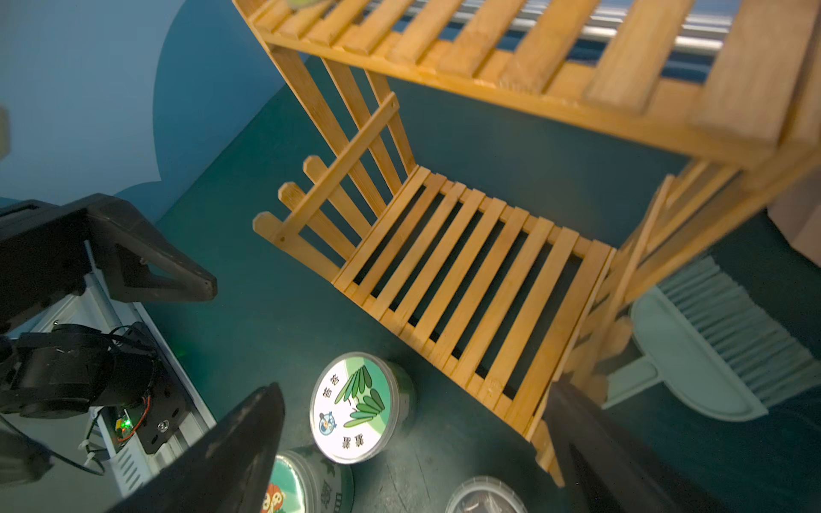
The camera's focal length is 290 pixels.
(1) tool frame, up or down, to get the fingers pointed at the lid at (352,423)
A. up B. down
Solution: B. down
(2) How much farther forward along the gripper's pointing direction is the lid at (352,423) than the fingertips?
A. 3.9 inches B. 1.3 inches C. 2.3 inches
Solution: A. 3.9 inches
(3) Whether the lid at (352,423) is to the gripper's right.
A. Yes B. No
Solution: B. No
